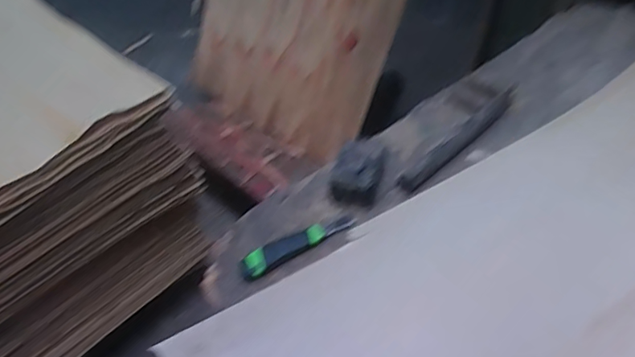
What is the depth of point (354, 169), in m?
0.827
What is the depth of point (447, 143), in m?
0.897
